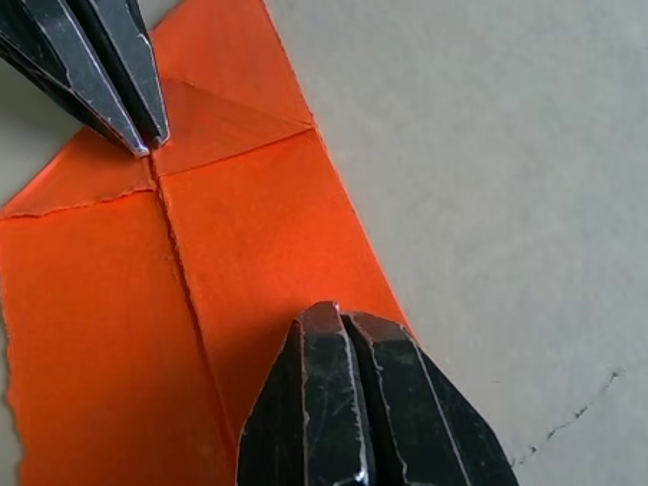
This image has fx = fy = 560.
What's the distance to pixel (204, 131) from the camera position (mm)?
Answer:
Approximately 126 millimeters.
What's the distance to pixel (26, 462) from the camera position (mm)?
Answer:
Approximately 92 millimeters.
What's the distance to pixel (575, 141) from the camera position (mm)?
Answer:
Approximately 134 millimeters.
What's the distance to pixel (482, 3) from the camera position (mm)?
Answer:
Approximately 153 millimeters.
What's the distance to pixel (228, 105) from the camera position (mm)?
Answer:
Approximately 132 millimeters.
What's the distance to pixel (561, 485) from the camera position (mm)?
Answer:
Approximately 97 millimeters.
